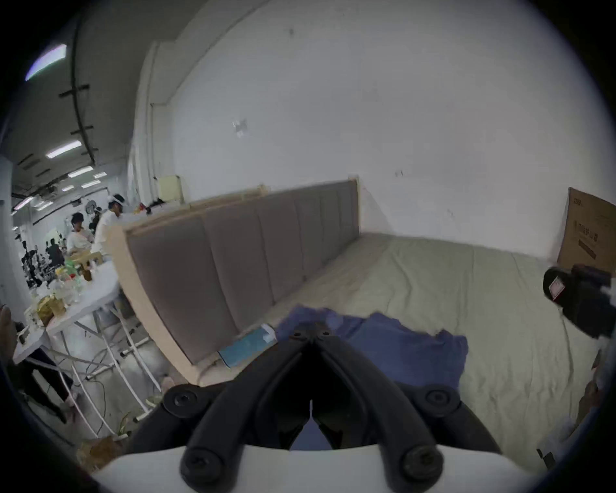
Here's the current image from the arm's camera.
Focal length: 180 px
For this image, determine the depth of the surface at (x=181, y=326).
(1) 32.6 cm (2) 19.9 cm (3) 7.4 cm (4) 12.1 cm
1
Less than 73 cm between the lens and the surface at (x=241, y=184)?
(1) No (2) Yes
1
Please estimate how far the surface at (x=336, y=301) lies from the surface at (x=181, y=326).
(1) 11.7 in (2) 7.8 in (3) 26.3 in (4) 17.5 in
4
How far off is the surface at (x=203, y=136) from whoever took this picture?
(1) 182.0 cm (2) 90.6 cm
1
